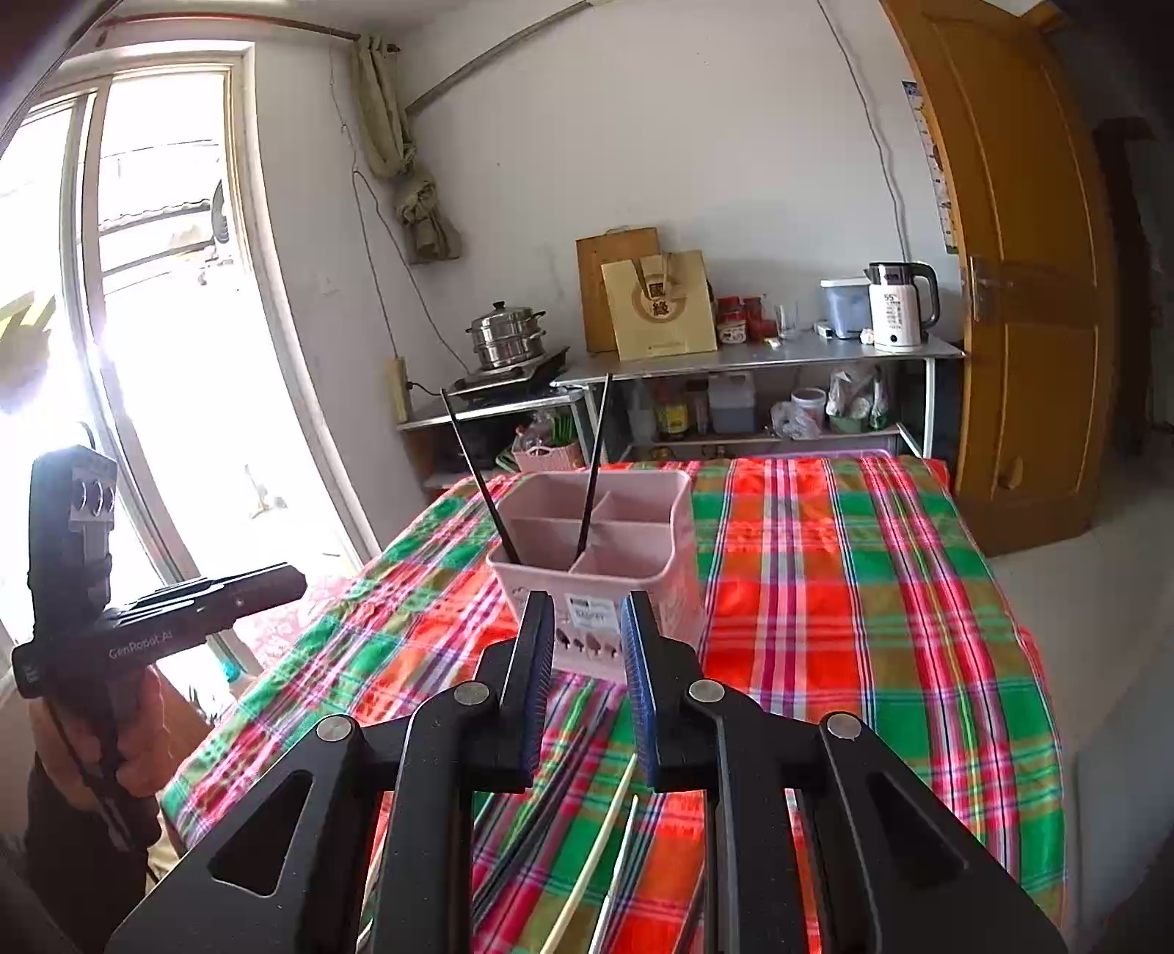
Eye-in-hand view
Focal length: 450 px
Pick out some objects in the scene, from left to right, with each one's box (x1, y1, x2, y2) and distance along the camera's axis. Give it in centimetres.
- pink plastic basket: [488, 470, 703, 682], 32.0 cm
- pink plastic basket: [514, 445, 584, 473], 140.2 cm
- wooden cutting board: [577, 227, 660, 354], 147.7 cm
- blue plastic container: [820, 276, 872, 340], 111.3 cm
- white electric kettle: [864, 263, 940, 352], 89.1 cm

